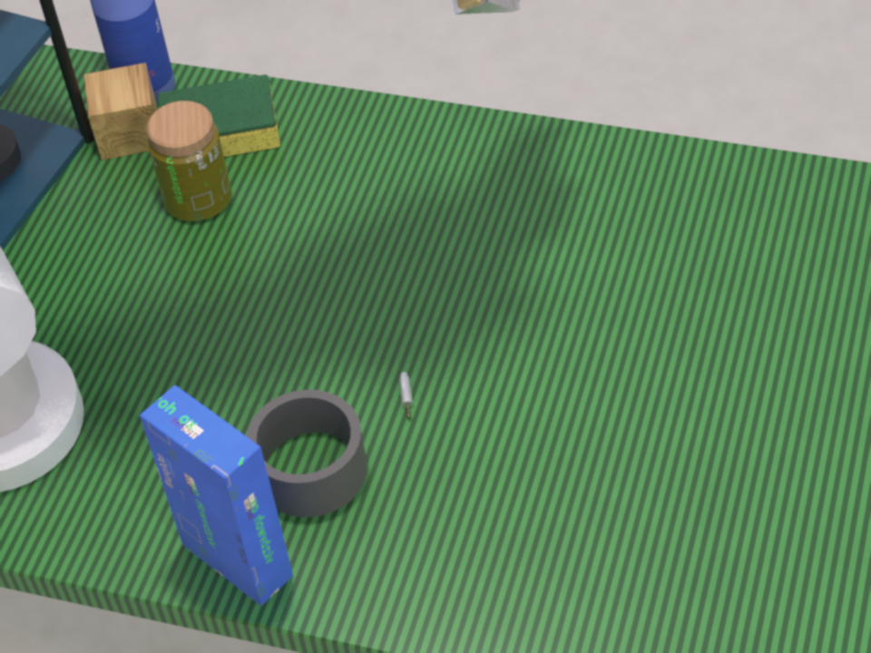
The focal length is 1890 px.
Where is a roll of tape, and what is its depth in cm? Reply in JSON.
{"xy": [308, 419], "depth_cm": 155.1}
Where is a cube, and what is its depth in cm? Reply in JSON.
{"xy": [120, 109], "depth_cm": 174.8}
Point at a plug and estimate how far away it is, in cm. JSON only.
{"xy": [406, 393], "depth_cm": 157.2}
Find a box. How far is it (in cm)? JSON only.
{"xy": [218, 493], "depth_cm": 136.1}
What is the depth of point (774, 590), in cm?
143.5
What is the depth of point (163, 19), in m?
3.084
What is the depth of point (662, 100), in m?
2.873
